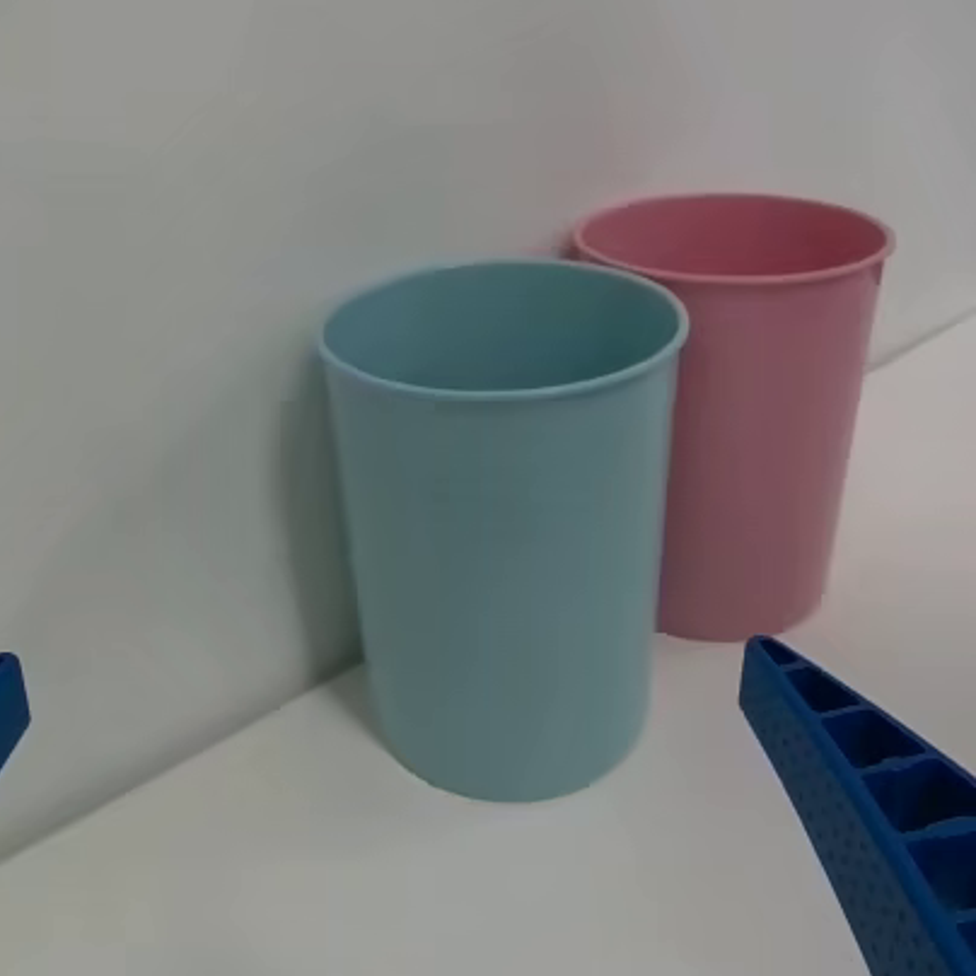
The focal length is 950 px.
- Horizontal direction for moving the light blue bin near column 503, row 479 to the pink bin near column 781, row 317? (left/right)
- Right.
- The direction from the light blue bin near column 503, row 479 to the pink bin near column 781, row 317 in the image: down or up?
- Up.
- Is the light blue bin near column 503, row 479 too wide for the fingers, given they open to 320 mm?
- Nope.
